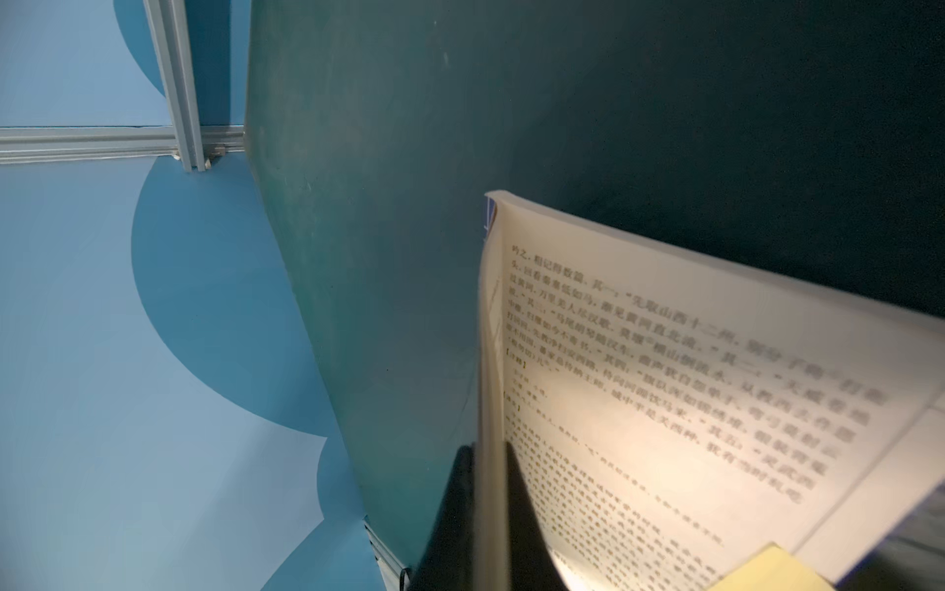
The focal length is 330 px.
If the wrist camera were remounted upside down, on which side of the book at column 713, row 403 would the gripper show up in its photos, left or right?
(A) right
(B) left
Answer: A
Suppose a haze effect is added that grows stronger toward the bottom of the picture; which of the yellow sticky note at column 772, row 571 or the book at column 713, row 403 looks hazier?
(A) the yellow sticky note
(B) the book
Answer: A
